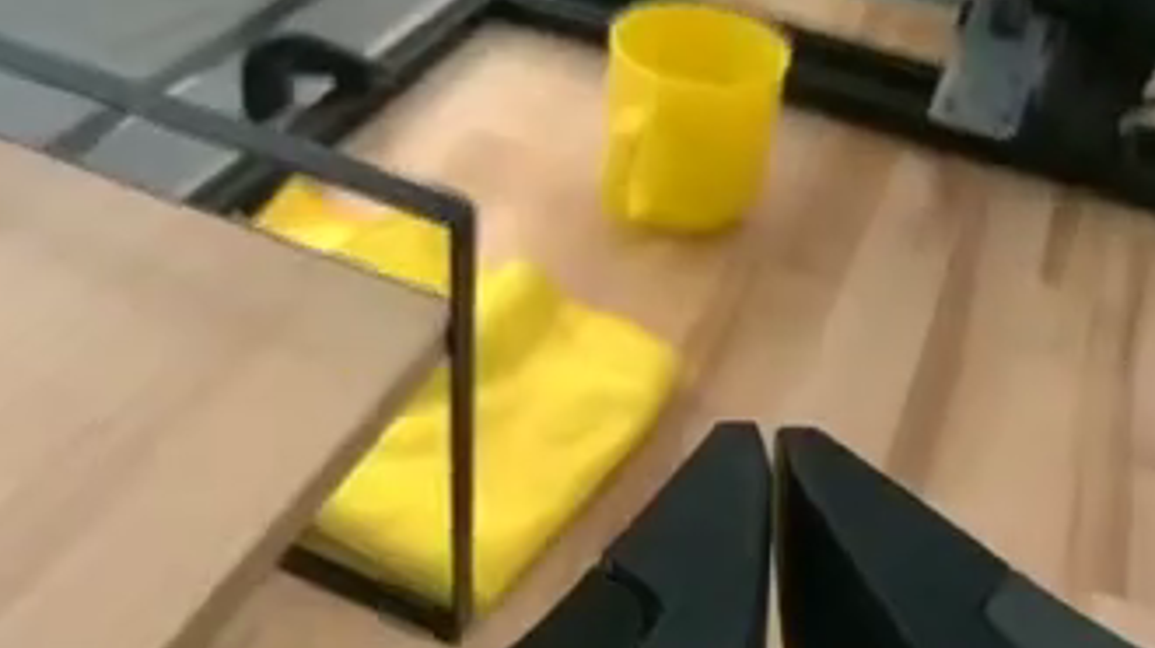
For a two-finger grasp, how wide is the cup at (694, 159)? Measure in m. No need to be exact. 0.08 m
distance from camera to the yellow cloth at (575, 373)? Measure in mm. 470 mm
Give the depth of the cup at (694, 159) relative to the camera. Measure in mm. 536 mm
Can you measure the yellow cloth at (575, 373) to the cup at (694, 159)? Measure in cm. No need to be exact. 13 cm
